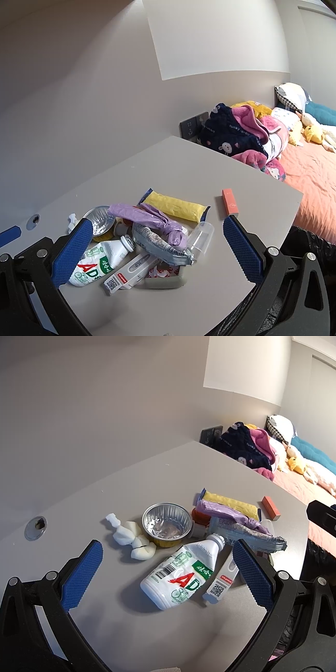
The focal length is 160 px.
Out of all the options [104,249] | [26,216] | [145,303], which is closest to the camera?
[145,303]

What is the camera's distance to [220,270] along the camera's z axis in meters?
0.20

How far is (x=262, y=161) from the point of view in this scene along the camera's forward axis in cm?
46.7

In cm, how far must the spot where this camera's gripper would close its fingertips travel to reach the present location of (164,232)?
11.8

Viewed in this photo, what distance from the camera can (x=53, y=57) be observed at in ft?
0.81

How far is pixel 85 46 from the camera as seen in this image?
0.29m

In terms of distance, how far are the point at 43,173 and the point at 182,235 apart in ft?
1.35

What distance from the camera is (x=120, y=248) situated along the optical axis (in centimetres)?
22.6

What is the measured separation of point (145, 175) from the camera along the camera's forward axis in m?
0.43

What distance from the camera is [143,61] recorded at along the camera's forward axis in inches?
16.29

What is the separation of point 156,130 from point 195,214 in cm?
36.4

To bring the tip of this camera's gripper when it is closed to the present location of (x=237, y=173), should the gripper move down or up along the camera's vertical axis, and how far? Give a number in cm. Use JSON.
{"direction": "up", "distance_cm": 2.8}

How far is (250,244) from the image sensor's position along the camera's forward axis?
73mm

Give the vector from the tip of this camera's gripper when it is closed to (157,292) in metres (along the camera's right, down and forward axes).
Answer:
(-0.005, 0.149, 0.059)

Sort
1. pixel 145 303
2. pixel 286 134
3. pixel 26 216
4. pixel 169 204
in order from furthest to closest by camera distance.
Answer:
1. pixel 286 134
2. pixel 26 216
3. pixel 169 204
4. pixel 145 303

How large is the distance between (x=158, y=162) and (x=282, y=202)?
35.6 cm

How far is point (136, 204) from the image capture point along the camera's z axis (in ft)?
1.15

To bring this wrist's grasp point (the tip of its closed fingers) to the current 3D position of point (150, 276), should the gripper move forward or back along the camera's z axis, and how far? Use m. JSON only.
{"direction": "forward", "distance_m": 0.074}

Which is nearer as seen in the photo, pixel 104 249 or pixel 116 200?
pixel 104 249

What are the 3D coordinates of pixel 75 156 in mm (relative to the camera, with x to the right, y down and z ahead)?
(-268, -34, 407)

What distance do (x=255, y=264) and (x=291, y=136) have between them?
126.2 cm

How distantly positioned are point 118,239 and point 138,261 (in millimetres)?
82

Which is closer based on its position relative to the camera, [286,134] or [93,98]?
[93,98]

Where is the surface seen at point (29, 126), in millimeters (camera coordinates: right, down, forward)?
(-357, -114, 284)

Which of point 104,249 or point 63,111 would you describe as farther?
point 63,111

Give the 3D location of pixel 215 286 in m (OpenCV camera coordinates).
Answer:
(0.075, 0.176, 0.181)

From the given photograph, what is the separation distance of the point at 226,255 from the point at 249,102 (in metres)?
0.86
